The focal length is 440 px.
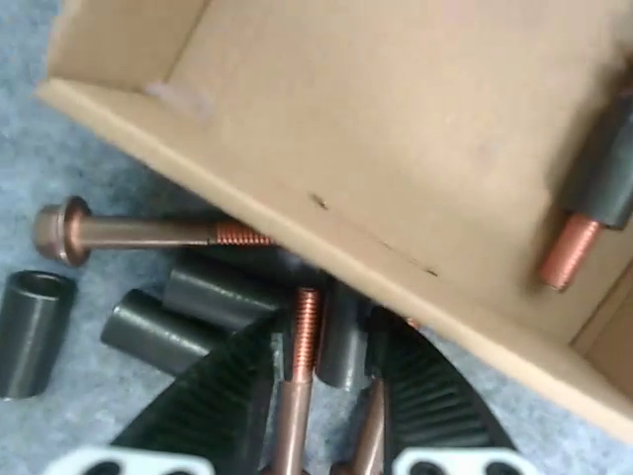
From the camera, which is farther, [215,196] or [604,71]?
[604,71]

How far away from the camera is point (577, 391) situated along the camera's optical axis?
3.61 inches

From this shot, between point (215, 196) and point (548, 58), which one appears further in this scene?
point (548, 58)

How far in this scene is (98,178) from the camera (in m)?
0.132

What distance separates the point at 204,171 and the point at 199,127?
49 millimetres

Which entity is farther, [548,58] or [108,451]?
[548,58]

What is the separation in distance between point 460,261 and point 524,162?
35mm

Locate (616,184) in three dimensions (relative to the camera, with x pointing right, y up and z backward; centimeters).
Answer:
(7.7, 1.4, -11.9)

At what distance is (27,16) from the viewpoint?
123mm

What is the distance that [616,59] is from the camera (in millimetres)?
129

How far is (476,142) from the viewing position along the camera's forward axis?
0.433 ft

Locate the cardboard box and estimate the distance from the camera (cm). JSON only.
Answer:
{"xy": [326, 119], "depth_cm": 12.9}

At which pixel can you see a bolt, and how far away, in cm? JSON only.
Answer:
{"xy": [298, 376], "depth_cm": 13.6}

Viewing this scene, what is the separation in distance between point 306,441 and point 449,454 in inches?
3.46

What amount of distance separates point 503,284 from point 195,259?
9.4 cm

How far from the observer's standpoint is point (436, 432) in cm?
8.1

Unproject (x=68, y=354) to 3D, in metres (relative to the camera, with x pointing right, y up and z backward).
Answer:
(-0.082, -0.037, -0.142)

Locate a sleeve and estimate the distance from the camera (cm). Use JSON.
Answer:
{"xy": [341, 346], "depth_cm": 12.5}

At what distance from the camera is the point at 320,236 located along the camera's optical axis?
0.087 m

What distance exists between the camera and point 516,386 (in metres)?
0.149
